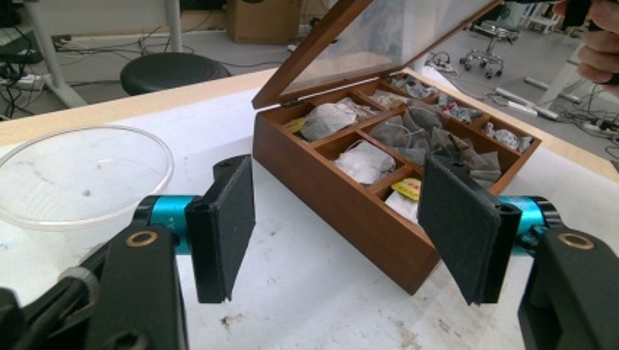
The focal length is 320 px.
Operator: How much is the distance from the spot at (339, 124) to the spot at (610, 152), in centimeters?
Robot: 280.0 centimeters
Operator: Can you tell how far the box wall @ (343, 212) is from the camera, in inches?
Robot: 9.8 inches
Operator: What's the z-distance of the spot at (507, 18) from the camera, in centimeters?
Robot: 367.7 centimeters
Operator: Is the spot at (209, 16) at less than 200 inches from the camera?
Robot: yes
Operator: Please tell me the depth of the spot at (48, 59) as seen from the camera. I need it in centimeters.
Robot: 132.7 centimeters
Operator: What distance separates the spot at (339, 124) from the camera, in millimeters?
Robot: 297 millimeters
